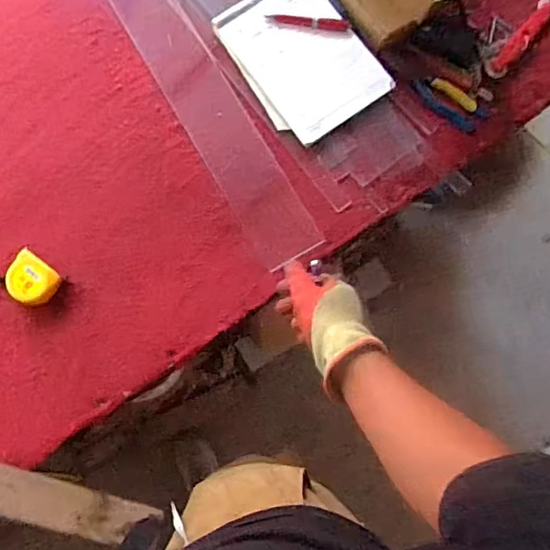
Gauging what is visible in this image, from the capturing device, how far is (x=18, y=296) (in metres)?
0.68

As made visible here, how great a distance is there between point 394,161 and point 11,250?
1.986 ft

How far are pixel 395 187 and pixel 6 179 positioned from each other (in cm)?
60.8

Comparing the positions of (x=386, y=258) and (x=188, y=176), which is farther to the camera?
(x=386, y=258)

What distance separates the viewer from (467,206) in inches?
65.70

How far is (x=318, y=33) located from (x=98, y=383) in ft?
2.14

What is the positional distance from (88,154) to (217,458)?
998 mm

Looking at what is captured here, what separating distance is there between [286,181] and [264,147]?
69 mm

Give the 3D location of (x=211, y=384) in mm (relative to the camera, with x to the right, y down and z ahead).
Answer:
(-194, 331, 1490)

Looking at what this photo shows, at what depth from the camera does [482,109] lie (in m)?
0.94

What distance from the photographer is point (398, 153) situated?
2.856 ft

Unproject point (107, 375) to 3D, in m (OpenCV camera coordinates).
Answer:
(-0.239, 0.146, 0.695)

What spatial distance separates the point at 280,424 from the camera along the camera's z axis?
150.1 cm

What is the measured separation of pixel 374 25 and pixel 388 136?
8.11 inches

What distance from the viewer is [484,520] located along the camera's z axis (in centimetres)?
38.8

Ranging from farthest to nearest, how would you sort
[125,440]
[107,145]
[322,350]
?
[125,440] → [107,145] → [322,350]

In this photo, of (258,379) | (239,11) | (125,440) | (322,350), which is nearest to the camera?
(322,350)

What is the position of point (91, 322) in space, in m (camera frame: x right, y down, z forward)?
(-0.270, 0.071, 0.718)

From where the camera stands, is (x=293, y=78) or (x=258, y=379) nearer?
(x=293, y=78)

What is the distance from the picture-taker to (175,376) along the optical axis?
135.8 cm

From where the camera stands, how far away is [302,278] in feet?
2.22

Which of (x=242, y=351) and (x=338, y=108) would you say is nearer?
(x=338, y=108)

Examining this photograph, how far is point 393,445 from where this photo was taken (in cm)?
54.6
